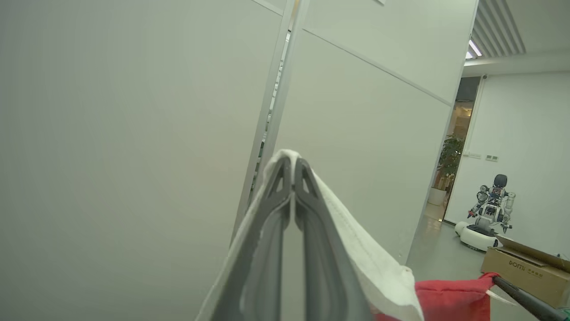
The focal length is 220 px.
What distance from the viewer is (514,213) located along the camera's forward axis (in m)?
3.241

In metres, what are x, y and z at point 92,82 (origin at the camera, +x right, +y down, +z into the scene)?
(-0.468, -0.176, 0.515)

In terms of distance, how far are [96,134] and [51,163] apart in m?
0.122

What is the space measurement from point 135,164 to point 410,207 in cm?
127.1

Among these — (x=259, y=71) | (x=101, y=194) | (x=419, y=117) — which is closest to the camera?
(x=101, y=194)

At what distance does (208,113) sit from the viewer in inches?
25.82

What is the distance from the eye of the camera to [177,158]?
638mm

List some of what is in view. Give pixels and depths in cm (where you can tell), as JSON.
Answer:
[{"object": "cardboard box", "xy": [525, 272]}, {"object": "potted plant", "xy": [449, 161], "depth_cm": 425.7}]

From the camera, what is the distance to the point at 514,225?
319.9cm

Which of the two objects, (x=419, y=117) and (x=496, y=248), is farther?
(x=496, y=248)

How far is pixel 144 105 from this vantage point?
576mm

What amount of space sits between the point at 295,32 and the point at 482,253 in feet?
12.531

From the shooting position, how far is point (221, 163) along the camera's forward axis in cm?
70.1

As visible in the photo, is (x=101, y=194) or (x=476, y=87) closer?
(x=101, y=194)

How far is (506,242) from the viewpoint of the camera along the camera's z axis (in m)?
2.166

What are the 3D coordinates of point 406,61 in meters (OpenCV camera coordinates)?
(0.555, -0.418, 0.971)

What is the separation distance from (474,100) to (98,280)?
5.679 meters

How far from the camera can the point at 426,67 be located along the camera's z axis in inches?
40.74
